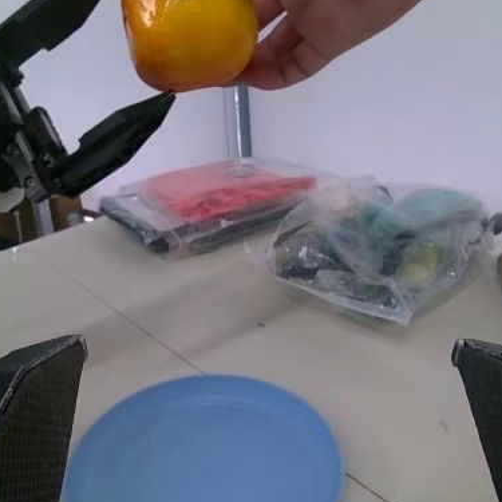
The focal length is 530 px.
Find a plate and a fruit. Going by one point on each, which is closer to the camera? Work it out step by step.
Plate: at (205, 483), depth ≈ 36.8 cm
Fruit: at (190, 42), depth ≈ 23.9 cm
Comparison: 23.9 < 36.8
Answer: fruit
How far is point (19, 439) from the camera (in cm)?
7.1
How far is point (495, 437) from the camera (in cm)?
8.8
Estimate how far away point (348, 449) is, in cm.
38.4
